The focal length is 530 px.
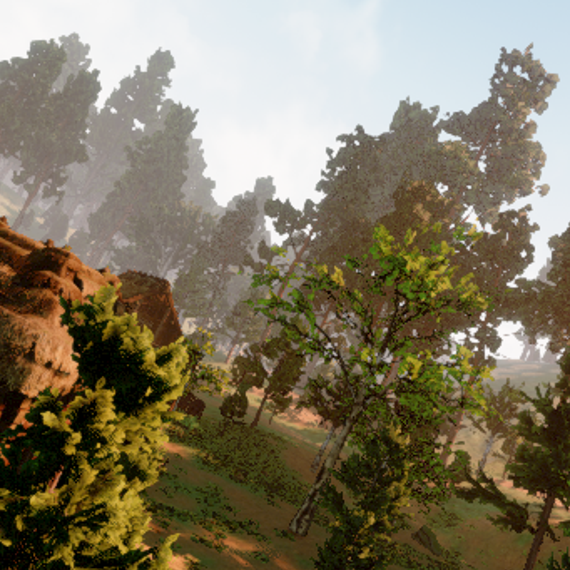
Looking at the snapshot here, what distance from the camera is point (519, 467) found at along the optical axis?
89.5ft

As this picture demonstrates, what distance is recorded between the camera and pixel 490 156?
78.9 m

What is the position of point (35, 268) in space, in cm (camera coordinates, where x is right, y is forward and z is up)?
(-682, 1569, 38)

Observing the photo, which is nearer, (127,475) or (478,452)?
(127,475)

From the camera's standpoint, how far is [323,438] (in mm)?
53021

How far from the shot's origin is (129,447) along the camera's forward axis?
5090mm

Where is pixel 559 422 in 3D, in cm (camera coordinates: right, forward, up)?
(1296, 2365, -650)

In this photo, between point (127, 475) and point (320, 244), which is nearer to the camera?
point (127, 475)

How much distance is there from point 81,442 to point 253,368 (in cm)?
3498

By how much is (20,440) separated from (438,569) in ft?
88.6

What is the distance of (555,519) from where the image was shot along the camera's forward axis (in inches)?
1337

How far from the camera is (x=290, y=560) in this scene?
19.2 meters

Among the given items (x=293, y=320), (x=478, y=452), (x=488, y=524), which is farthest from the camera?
(x=478, y=452)

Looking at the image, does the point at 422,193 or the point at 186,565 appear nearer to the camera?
the point at 186,565

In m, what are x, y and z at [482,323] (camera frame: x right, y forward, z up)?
(21.94, 56.98, -4.39)

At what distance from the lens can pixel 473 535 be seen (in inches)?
1283

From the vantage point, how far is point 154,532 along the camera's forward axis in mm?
16949

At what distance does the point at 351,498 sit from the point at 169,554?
3047 centimetres

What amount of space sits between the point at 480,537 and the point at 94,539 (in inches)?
1330

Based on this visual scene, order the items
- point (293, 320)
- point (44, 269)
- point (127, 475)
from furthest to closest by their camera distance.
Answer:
point (293, 320), point (44, 269), point (127, 475)

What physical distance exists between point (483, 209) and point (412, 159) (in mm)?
13167

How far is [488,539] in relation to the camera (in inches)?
1260

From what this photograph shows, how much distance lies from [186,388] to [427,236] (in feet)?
129
